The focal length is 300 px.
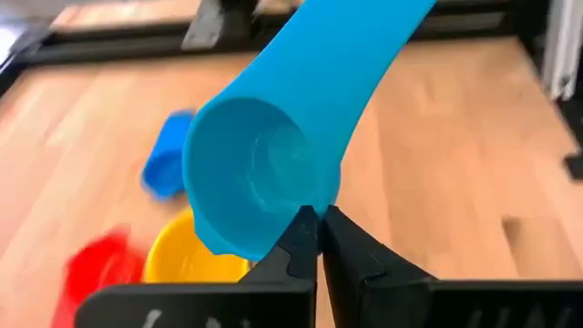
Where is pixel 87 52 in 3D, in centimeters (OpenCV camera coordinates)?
(-31.4, -17.4, 44.5)

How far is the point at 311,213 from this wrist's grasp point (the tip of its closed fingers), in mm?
17

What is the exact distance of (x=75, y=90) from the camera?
423 mm

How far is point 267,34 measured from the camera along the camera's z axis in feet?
1.337

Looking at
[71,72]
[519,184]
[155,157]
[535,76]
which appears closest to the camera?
[519,184]

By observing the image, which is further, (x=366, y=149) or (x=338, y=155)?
(x=366, y=149)

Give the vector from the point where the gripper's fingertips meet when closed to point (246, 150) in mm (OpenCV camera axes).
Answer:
(-31, -26, 20)

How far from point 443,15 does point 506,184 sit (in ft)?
0.812

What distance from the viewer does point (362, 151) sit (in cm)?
30.6

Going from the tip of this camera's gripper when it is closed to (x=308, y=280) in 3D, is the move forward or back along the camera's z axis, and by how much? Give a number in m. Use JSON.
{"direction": "back", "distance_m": 0.053}

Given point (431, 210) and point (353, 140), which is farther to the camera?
point (353, 140)

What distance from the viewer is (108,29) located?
1.533 ft

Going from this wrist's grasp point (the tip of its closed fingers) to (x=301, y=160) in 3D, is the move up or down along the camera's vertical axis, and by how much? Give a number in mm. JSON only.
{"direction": "up", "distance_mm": 22}

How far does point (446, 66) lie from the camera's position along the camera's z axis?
1.169 ft

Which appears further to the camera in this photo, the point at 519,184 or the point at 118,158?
the point at 118,158

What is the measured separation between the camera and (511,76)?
336 millimetres

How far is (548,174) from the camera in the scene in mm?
267

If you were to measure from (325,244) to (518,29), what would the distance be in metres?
0.437

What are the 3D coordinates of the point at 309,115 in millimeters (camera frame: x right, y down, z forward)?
(5, -18, 102)

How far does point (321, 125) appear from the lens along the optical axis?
4.03 inches

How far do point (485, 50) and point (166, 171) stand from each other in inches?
15.89

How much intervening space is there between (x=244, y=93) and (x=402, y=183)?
21.7 centimetres

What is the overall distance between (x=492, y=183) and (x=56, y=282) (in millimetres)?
413

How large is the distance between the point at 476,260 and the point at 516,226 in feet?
0.159

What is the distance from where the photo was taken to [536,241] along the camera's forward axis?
237 millimetres

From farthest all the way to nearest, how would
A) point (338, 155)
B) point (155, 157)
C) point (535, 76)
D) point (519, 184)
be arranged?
point (535, 76)
point (155, 157)
point (519, 184)
point (338, 155)

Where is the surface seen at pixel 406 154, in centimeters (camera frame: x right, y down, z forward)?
(11.4, -1.2, 29.7)
